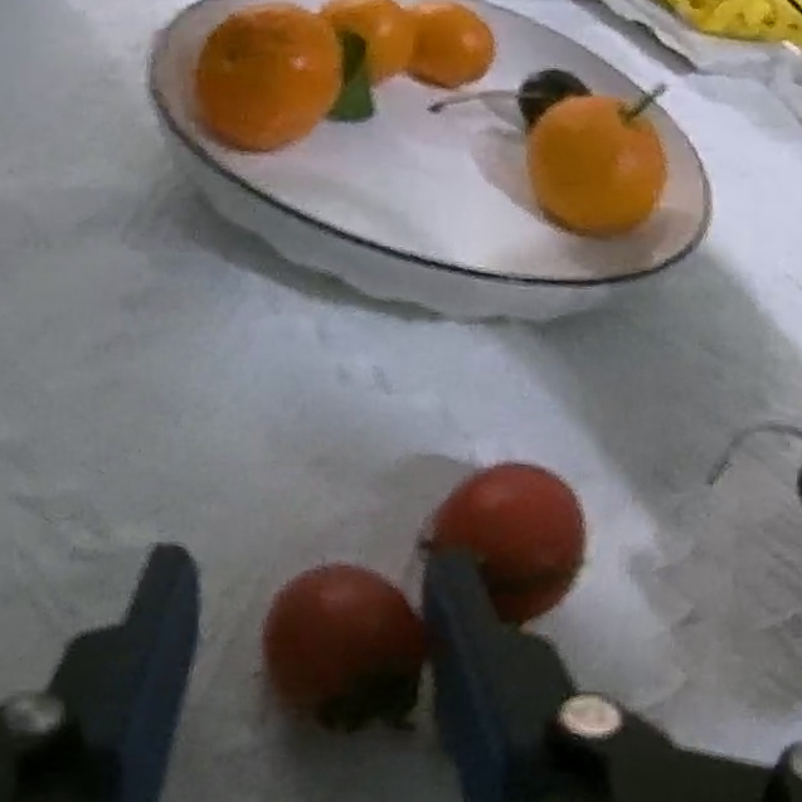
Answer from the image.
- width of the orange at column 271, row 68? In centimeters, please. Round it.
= 4
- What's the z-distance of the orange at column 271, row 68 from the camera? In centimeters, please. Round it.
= 20
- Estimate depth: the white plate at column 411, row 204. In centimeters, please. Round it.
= 22
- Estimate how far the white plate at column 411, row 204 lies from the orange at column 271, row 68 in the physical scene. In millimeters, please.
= 56
